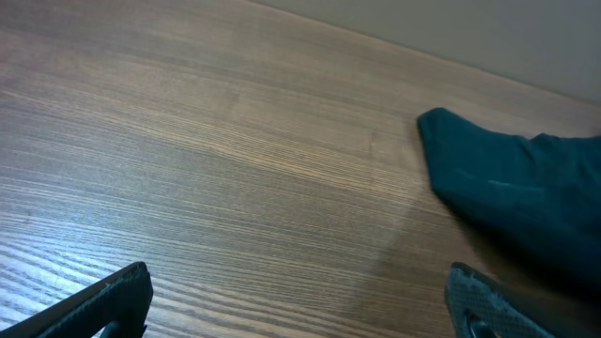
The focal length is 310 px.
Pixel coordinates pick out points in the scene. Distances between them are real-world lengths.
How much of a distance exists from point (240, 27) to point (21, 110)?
0.306m

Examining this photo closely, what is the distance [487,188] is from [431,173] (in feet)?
0.189

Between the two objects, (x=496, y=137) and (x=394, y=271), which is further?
(x=496, y=137)

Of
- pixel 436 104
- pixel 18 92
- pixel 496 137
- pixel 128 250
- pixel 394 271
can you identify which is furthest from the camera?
pixel 436 104

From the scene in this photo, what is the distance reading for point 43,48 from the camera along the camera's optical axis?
1.101ft

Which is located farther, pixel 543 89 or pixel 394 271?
pixel 543 89

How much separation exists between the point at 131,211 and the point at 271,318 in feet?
0.437

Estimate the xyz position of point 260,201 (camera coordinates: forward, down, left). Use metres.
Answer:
(0.267, 0.028, 0.036)

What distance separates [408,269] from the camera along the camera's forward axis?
0.839ft

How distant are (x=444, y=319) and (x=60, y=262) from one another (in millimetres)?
278

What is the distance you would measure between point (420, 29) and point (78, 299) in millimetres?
615

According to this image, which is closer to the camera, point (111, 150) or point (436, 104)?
point (111, 150)

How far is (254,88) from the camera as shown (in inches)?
14.77

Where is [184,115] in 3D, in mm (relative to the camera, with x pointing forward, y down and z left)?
(316, -56, 121)

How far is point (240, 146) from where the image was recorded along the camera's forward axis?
0.999ft

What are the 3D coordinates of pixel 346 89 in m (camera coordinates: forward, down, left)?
(0.422, -0.111, -0.063)

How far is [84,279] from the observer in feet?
0.642

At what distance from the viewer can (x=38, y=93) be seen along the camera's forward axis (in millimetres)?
290

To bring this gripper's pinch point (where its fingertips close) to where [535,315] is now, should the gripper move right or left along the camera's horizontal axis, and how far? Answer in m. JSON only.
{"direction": "right", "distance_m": 0.049}

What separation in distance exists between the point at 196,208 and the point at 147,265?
5.5cm

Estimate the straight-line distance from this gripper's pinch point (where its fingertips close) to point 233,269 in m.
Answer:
0.142

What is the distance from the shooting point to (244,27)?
476 millimetres

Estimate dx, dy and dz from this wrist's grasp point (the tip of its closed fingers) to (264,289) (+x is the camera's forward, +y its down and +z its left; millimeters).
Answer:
(123, 52, 26)

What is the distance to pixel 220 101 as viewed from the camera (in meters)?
0.344

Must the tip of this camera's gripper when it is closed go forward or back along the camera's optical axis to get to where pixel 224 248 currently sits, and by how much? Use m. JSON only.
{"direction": "forward", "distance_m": 0.136}

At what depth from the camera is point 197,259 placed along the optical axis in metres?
0.221

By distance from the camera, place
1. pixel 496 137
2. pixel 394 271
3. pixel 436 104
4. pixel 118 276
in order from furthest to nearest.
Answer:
pixel 436 104 > pixel 496 137 > pixel 394 271 > pixel 118 276
